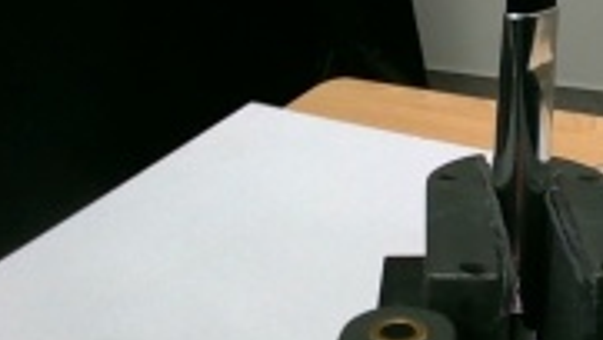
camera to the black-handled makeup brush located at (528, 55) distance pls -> 8.5 centimeters.
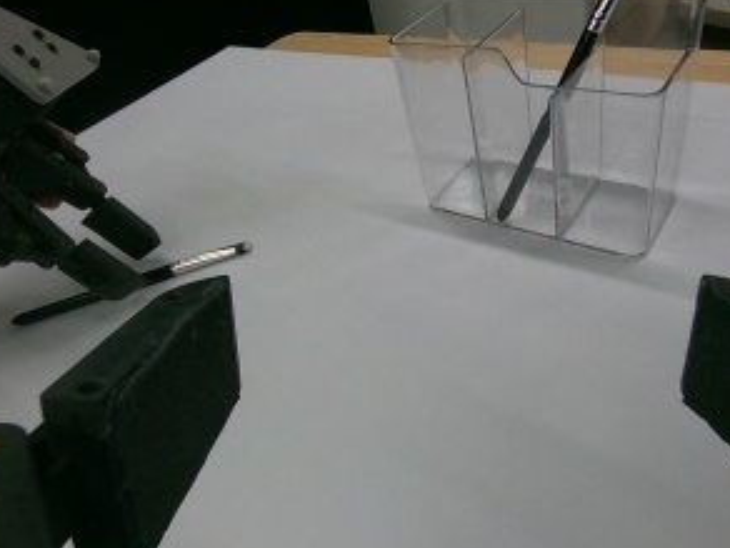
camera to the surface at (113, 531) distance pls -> 6.6 centimeters.
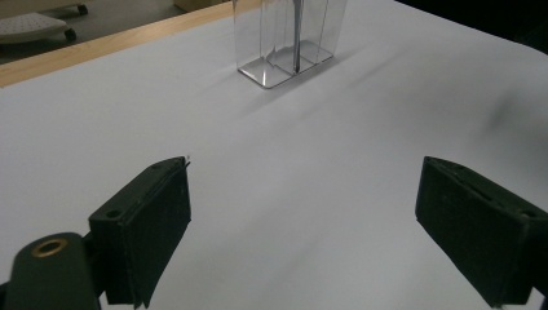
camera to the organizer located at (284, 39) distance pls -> 28.6 centimeters.
